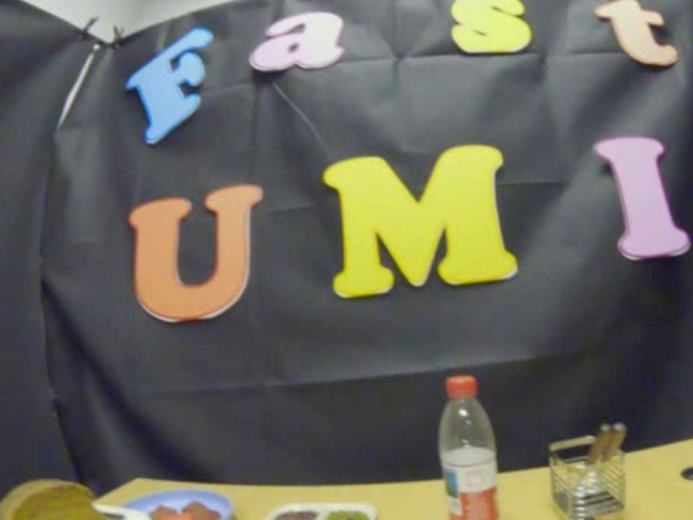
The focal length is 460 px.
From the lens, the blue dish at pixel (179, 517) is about 54.5 cm away.
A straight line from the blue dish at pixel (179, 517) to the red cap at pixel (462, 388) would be 48.8 cm long.
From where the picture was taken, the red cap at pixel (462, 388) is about 44.0 cm away.
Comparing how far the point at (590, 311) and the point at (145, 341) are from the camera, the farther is the point at (145, 341).
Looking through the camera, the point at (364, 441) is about 78.7 cm away.
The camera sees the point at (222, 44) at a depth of 103.1 cm.
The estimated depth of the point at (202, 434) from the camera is 83.7 cm.
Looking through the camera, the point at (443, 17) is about 95.3 cm away.
